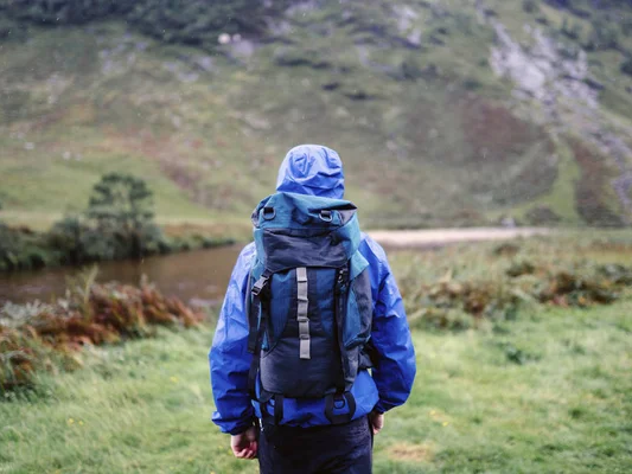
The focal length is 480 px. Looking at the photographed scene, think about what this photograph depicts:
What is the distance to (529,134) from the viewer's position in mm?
73581

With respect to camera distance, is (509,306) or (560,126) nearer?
(509,306)

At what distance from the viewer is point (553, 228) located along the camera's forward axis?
4475cm

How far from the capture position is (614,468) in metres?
3.97

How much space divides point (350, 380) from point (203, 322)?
8.62 metres

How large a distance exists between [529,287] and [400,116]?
223 ft

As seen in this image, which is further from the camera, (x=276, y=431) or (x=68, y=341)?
(x=68, y=341)

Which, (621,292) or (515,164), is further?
(515,164)

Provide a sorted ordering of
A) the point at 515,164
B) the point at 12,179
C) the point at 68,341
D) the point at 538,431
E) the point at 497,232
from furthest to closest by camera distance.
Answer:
the point at 515,164 → the point at 497,232 → the point at 12,179 → the point at 68,341 → the point at 538,431

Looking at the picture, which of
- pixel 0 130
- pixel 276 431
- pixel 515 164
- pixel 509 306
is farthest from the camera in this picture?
pixel 515 164

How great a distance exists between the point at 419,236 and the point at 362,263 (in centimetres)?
3158

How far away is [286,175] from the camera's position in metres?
2.27

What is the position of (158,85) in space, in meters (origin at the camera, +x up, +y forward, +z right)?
(23.12, 73.34, -24.11)

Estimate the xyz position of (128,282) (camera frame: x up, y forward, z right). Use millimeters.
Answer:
(-1464, 15391, -6010)

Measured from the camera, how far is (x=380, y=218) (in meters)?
46.2

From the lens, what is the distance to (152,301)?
31.8ft

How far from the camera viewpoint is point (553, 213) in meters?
54.2

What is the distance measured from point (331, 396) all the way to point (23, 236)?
16877 mm

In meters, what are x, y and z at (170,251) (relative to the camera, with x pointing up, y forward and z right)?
(-0.68, 22.18, -6.74)

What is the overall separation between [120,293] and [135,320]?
0.73 m

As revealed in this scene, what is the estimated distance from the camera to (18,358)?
621 centimetres

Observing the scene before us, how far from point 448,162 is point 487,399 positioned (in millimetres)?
66194

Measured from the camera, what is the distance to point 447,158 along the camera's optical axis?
69037 mm
